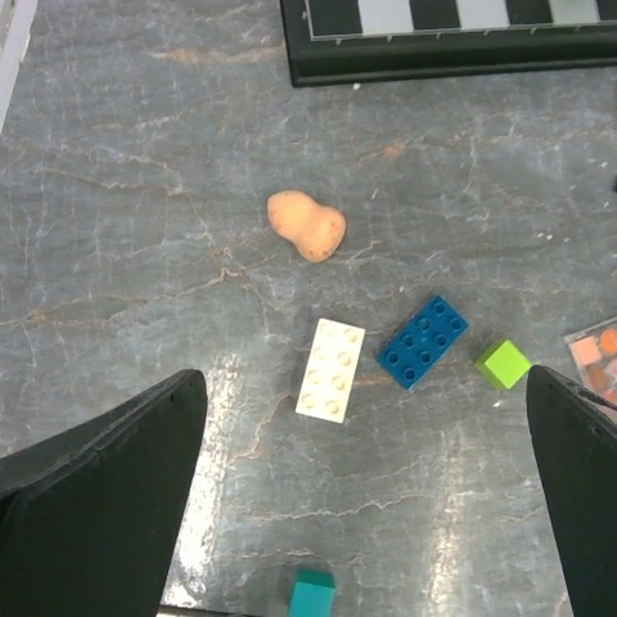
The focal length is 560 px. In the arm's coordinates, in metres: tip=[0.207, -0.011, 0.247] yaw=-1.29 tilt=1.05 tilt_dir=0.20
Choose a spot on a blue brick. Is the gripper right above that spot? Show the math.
Blue brick: pixel (413, 352)
Going straight down, the gripper lands at: (324, 391)
Error right in the picture ≈ 0.062 m
Error up in the picture ≈ 0.026 m
Picture right, in the arm's axes = (cos(yaw), sin(yaw)) = (cos(-1.29), sin(-1.29)) = (0.277, -0.961)
Picture up, in the arm's axes = (-sin(yaw), cos(yaw)) = (0.961, 0.277)
Move = error right * picture right + error up * picture up = 0.062 * (0.277, -0.961) + 0.026 * (0.961, 0.277) = (0.042, -0.052) m
Target = tip + move = (0.207, -0.011) + (0.042, -0.052) = (0.249, -0.063) m
Length of the move = sqrt(0.042^2 + (-0.052)^2) = 0.067 m
Lined up (within 0.02 m)? 0.067 >= 0.02, so no
